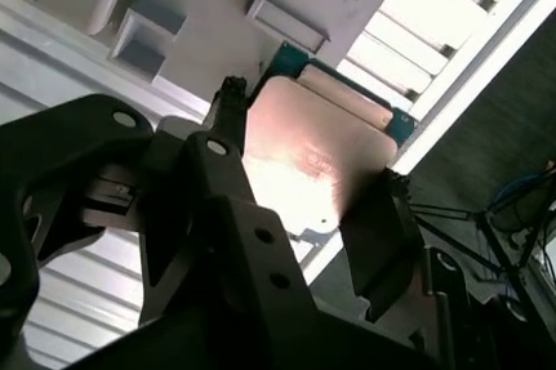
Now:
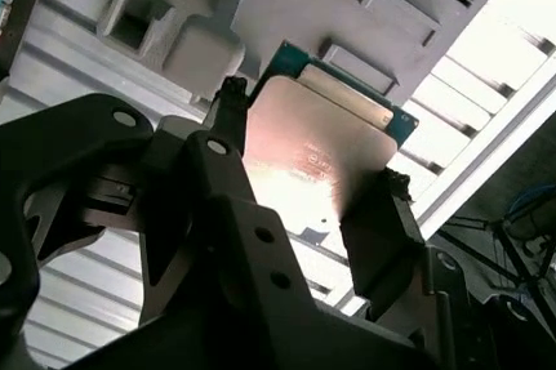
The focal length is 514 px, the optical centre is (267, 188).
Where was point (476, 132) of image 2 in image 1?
[418, 95]
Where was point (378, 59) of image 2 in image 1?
[308, 15]
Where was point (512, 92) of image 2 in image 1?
[453, 52]
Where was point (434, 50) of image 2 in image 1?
[365, 5]
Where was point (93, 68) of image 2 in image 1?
[17, 28]
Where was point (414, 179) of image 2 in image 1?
hidden
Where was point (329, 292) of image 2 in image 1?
hidden
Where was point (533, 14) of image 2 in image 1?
out of view
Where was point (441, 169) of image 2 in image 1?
hidden
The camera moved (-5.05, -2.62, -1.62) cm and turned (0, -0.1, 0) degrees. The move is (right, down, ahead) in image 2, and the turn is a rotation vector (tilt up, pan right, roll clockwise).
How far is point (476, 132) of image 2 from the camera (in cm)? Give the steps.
In image 1: (418, 95)
Lens distortion: small
With the camera's turn undone = (418, 95) rotated by (0, 0.1, 0) degrees = (419, 95)
Shift in x = 419 - 476 = -57 px
Pixels from centre = 419 - 267 = 152 px
Depth = (focal length * move right - pixels from centre * move ahead) / shift = (514 * (-5.05) - 152 * (-1.62)) / (-57) = (-2595.7 - (-246.24)) / (-57) = -2349.46 / (-57) = 41.2 cm
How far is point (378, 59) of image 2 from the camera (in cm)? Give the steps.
In image 1: (308, 15)
Lens distortion: small
With the camera's turn undone = (308, 15) rotated by (0, 0.1, 0) degrees = (309, 15)
Shift in x = 309 - 378 = -69 px
Pixels from centre = 309 - 267 = 42 px
Depth = (focal length * move right - pixels from centre * move ahead) / shift = (514 * (-5.05) - 42 * (-1.62)) / (-69) = (-2595.7 - (-68.04)) / (-69) = -2527.66 / (-69) = 36.6 cm
